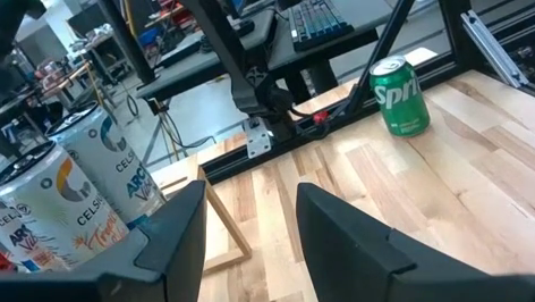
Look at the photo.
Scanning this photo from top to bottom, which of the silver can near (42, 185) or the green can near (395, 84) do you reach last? the silver can
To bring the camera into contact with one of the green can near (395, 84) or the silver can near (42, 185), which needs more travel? the green can
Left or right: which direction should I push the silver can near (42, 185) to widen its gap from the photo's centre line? left
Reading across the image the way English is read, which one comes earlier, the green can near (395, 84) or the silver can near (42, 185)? the silver can
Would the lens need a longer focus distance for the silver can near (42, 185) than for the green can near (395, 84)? no
